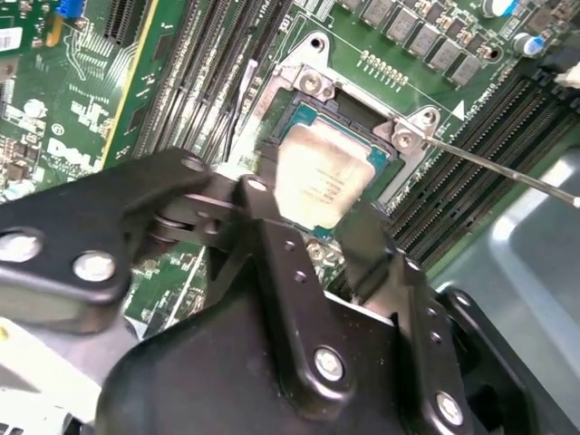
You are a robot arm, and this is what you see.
From the camera's viewpoint, the farther of the surface at (540, 243) and the surface at (385, 307) is the surface at (540, 243).
The scene depth at the surface at (250, 76) is 5.7 inches.
Comparing how far the surface at (190, 130) and the surface at (461, 256) are from the camera, the farther is the surface at (461, 256).
In this image, the depth of the surface at (391, 338) is roughly 3.4 inches.
From where the picture was taken, the surface at (277, 285) is about 2.9 inches away.
Going straight from the surface at (250, 76) to the surface at (391, 338) covers 4.4 inches.
Going straight from the surface at (190, 130) to the surface at (540, 243) covers 6.3 inches.
